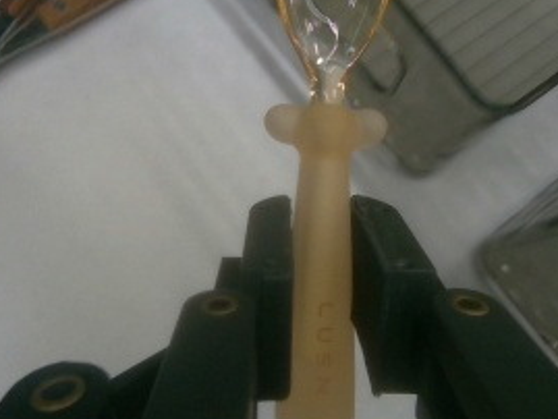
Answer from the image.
Question: I need to know which is nearer the camera, the spot at pixel (529, 196) or the spot at pixel (554, 281).
Answer: The spot at pixel (554, 281).

Question: Which one's further back, the spot at pixel (500, 254) or the spot at pixel (90, 79)?
Answer: The spot at pixel (90, 79).

Question: Say the depth of the spot at pixel (63, 357).
Answer: 0.186 m.

Question: how far away is the spot at pixel (529, 196) from the spot at pixel (411, 86)
Answer: 0.093 m.

Question: Using depth, how far is the spot at pixel (500, 254) from the spot at pixel (517, 281)?
Answer: 0.012 m.

Question: How far away does the spot at pixel (411, 86) sit from the point where this was shot?
Answer: 0.157 m.

